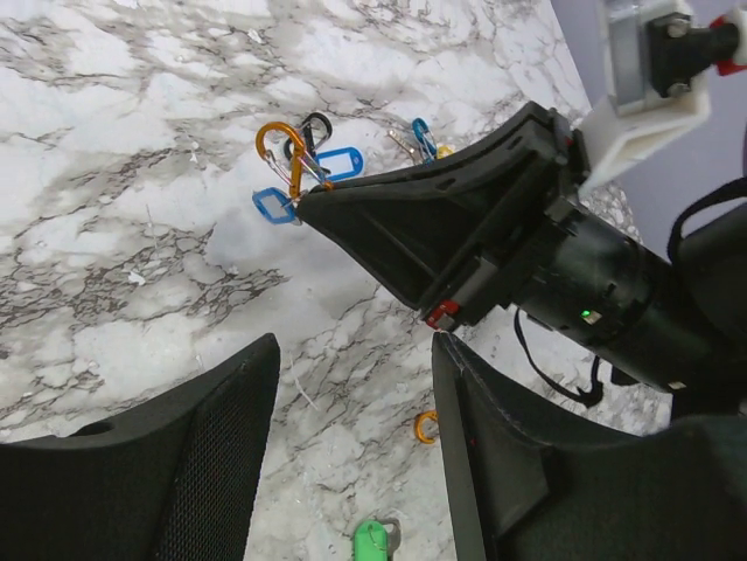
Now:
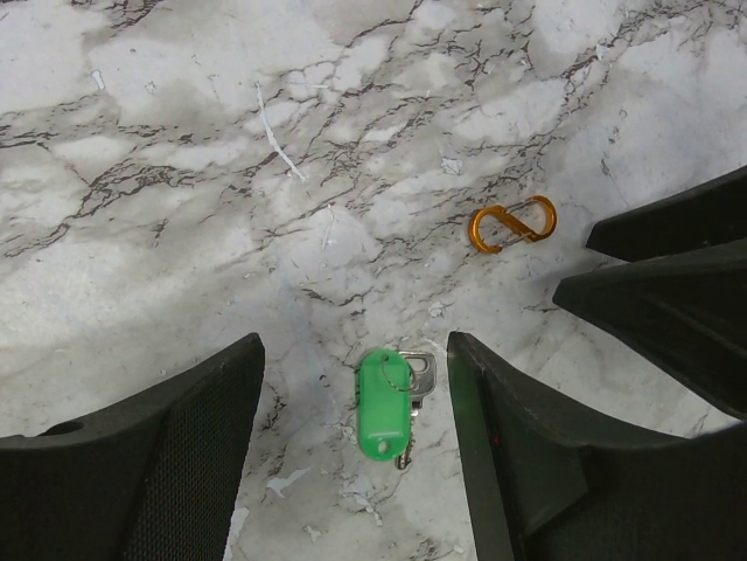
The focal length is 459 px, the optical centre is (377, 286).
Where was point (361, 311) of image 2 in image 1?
[353, 494]
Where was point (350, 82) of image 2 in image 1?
[341, 341]
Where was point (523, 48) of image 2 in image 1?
hidden
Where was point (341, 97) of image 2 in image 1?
[337, 352]
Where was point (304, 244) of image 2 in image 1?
[318, 453]
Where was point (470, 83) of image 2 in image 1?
[410, 332]
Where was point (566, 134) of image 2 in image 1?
hidden
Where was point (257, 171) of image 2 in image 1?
[290, 407]
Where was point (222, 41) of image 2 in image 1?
[269, 326]
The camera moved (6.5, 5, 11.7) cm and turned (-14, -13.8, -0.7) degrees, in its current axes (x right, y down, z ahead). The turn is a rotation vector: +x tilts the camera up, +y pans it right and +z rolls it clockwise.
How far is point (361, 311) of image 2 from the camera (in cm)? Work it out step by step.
In image 1: (353, 494)
Lens distortion: small
With the camera's turn undone = (353, 494) rotated by (14, 13.8, 0.7) degrees = (461, 372)
Shift in x = 461 - 361 = 100 px
Pixels from centre = 461 - 377 = 84 px
Depth = (focal length * move right - pixels from centre * move ahead) / shift = (459 * 6.5 - 84 * 11.7) / 100 = (2983.5 - 982.8) / 100 = 2000.7 / 100 = 20.0 cm
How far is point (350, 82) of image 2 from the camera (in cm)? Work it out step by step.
In image 1: (341, 341)
Lens distortion: small
With the camera's turn undone = (341, 341) rotated by (14, 13.8, 0.7) degrees = (453, 228)
Shift in y = 228 - 82 = 146 px
Pixels from centre = 228 - 286 = -58 px
Depth = (focal length * move down - pixels from centre * move ahead) / shift = (459 * 5 - (-58) * 11.7) / 146 = (2295 - (-678.6)) / 146 = 2973.6 / 146 = 20.4 cm
